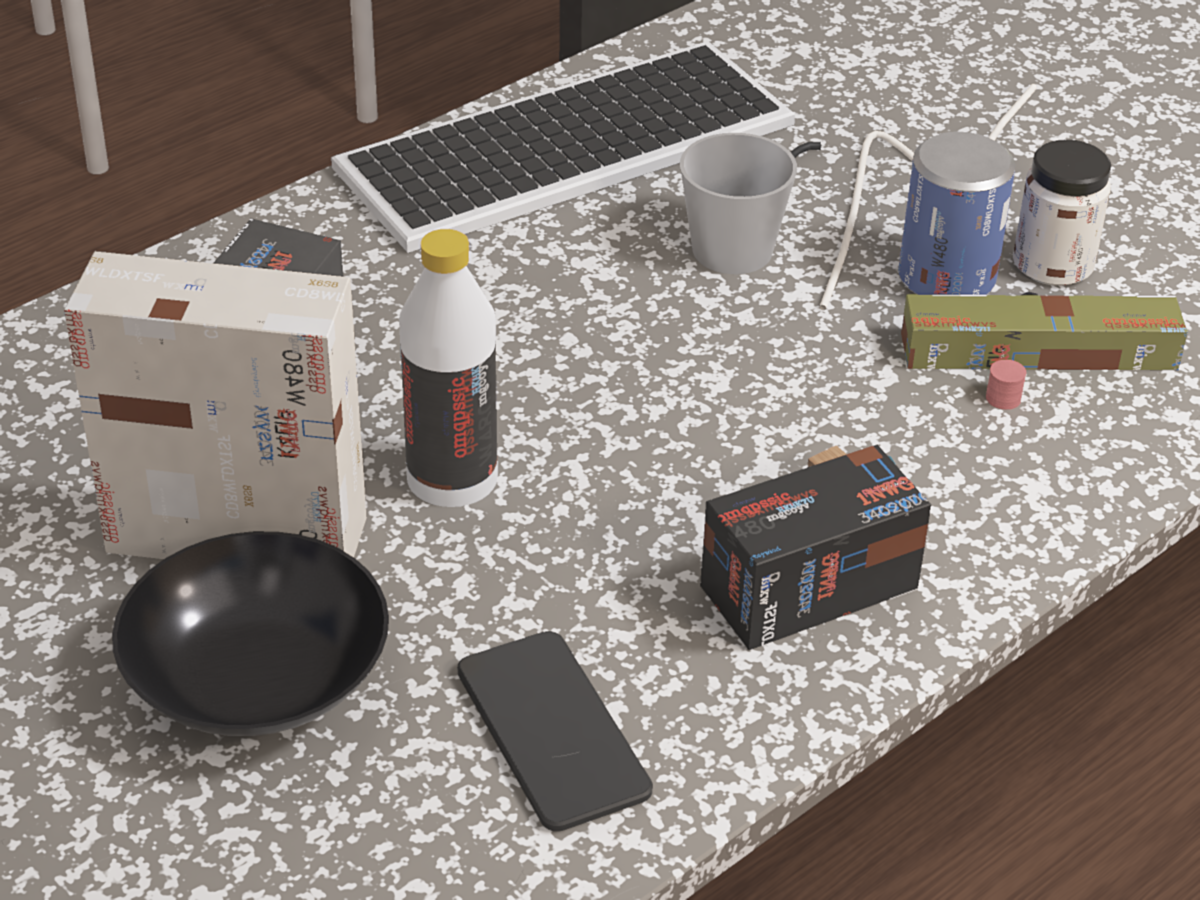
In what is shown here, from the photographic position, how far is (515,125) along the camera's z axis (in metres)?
1.830

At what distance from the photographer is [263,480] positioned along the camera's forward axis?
55.54 inches

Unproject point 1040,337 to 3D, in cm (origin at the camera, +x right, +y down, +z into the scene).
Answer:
(31.4, -8.0, 161.4)

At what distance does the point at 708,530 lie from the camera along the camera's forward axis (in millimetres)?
1422

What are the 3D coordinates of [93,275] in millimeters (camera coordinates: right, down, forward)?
(-306, -105, 1367)

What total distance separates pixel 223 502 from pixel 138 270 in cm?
15.9

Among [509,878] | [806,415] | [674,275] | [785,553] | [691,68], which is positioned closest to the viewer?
[509,878]

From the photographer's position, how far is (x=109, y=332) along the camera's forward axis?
4.423ft

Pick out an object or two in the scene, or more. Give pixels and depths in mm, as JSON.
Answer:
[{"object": "keyboard", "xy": [556, 144], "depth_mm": 1811}, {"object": "can", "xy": [956, 215], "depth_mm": 1633}]

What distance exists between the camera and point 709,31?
1.977m

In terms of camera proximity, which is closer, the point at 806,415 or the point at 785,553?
the point at 785,553

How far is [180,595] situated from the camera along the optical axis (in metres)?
1.414

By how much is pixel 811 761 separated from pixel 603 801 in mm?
131

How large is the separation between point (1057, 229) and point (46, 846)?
2.786 feet

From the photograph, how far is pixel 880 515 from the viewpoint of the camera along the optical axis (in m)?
1.404

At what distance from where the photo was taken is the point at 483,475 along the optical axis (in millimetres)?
1508

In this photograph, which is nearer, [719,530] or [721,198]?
[719,530]
